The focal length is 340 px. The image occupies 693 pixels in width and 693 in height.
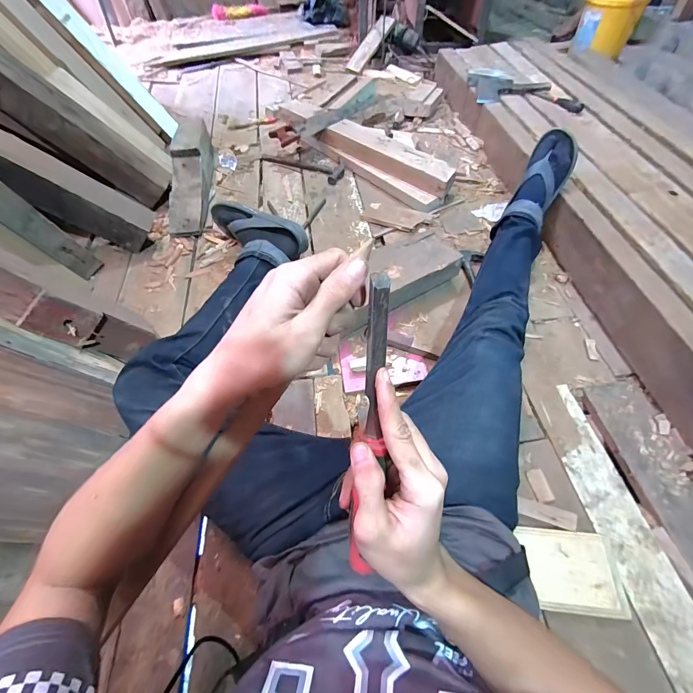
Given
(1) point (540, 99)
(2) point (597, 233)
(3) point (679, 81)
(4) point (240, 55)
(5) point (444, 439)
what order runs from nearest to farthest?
1. (5) point (444, 439)
2. (2) point (597, 233)
3. (1) point (540, 99)
4. (3) point (679, 81)
5. (4) point (240, 55)

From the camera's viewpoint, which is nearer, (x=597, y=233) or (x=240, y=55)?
(x=597, y=233)

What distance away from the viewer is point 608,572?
0.517m

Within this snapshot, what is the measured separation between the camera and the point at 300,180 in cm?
123.5

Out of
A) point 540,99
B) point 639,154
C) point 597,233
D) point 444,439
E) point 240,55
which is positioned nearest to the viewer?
point 444,439

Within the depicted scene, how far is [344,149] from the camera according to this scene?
1219 millimetres

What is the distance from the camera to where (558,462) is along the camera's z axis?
63.8 cm

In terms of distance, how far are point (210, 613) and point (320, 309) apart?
586mm

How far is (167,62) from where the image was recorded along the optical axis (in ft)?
6.461

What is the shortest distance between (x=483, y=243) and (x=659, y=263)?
15.56 inches

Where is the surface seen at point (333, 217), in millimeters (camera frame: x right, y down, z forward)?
(-42, -418, 1112)

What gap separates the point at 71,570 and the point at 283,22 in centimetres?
286.4

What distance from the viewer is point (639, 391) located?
711 millimetres

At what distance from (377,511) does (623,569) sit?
0.574 m

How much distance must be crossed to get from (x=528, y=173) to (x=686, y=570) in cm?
87.5

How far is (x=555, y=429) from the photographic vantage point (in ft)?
2.210

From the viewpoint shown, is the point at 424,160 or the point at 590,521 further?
the point at 424,160

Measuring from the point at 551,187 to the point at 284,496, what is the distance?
944mm

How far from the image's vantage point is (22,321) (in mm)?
597

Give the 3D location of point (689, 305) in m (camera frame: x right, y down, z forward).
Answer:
(0.672, -0.080, 0.674)

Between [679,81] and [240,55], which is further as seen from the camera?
[240,55]

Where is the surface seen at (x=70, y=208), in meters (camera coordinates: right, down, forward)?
(-0.731, -0.364, 0.909)

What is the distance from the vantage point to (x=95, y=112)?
3.650 feet
